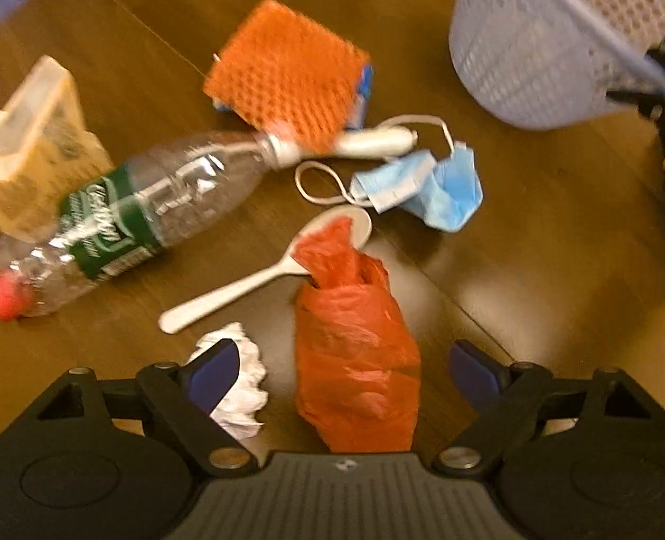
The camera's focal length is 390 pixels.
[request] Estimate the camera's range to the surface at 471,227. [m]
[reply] Its depth is about 0.282 meters.
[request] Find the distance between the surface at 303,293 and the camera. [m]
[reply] The depth is 0.212 meters.
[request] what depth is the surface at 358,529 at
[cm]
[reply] Estimated at 4.6 centimeters.
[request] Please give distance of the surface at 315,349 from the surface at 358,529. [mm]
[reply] Looks like 154 millimeters.
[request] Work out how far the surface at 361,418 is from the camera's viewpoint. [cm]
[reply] Approximately 18.8 centimeters.
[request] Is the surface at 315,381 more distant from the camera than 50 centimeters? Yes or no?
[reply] no
